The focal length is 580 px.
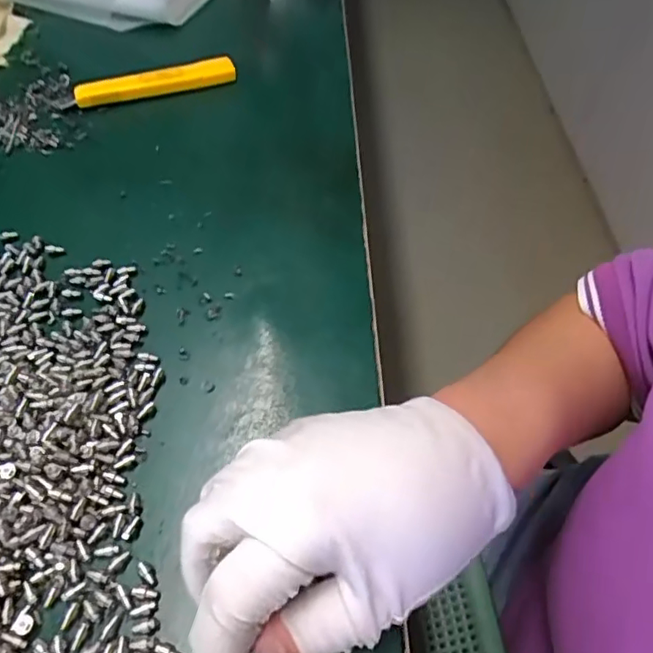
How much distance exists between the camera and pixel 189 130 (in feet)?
1.31

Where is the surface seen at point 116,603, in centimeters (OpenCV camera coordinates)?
(-8.2, 10.8, 22.4)

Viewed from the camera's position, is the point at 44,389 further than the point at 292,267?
No

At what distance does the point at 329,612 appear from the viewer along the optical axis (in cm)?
19.4

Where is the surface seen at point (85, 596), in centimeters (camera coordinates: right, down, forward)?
(-9.4, 10.6, 22.5)

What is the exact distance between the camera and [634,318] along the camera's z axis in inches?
11.82

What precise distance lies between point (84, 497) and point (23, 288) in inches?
5.18

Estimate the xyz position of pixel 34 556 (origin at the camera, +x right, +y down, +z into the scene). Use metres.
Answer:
(-0.116, 0.091, 0.229)

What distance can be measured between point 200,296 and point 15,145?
0.19 metres

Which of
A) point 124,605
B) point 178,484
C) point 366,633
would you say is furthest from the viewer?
point 178,484

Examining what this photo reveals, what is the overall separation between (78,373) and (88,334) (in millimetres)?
24

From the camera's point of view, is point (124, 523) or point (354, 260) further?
point (354, 260)

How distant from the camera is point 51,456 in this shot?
25.2 centimetres

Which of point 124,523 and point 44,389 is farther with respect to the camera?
point 44,389

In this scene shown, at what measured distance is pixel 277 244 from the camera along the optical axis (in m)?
0.34

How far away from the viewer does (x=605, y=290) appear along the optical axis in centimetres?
33.3

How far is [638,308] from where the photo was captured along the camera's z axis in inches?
11.81

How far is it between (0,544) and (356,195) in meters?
0.26

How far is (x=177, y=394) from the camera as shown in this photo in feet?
0.92

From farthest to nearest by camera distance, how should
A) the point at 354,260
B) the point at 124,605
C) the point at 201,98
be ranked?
the point at 201,98 → the point at 354,260 → the point at 124,605

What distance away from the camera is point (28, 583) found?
0.747 feet

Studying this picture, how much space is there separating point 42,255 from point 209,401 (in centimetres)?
14.0

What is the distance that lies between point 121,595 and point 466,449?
0.14 meters
